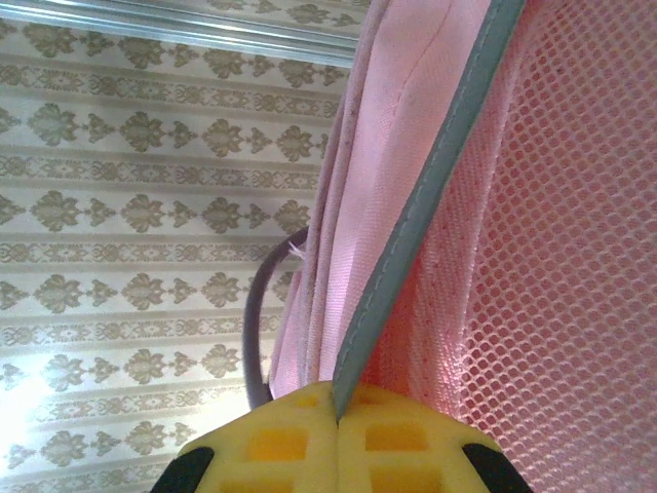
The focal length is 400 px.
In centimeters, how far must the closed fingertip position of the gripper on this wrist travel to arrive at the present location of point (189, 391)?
76.8

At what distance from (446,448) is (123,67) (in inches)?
30.89

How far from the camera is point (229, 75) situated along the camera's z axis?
72.1 cm

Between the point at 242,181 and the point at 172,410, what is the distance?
457 mm

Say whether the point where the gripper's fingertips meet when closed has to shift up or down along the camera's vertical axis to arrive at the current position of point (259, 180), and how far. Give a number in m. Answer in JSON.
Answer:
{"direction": "up", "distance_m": 0.160}

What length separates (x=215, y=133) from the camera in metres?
0.726

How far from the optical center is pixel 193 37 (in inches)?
26.97

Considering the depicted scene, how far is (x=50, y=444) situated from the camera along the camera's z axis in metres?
0.704

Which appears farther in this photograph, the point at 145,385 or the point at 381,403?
the point at 145,385

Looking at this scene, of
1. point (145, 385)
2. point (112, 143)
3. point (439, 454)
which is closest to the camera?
point (439, 454)

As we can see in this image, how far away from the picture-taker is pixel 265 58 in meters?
0.736

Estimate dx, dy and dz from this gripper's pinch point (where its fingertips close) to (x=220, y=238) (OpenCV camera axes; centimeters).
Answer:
(-21.0, -4.9, 65.9)

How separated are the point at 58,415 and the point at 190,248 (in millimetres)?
374

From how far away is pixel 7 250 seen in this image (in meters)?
0.651

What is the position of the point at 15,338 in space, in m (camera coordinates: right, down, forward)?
(-0.533, 0.156, 0.669)

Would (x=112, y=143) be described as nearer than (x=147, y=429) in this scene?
Yes

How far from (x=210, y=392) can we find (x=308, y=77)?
2.095 ft

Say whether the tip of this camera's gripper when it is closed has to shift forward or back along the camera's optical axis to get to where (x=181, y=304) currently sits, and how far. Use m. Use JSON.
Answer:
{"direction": "forward", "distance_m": 0.652}

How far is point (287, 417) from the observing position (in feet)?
0.239

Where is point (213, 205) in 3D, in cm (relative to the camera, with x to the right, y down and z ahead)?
(-21.9, -7.4, 74.1)

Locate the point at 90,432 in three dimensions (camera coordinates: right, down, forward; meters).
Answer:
(-0.439, 0.340, 0.722)

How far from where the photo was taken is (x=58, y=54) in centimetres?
63.9

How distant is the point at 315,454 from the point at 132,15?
77.7 cm

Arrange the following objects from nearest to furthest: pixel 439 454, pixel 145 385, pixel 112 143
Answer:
pixel 439 454, pixel 112 143, pixel 145 385

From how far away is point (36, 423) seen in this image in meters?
0.693

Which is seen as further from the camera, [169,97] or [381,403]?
[169,97]

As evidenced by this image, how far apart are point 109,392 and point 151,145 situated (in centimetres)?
45.4
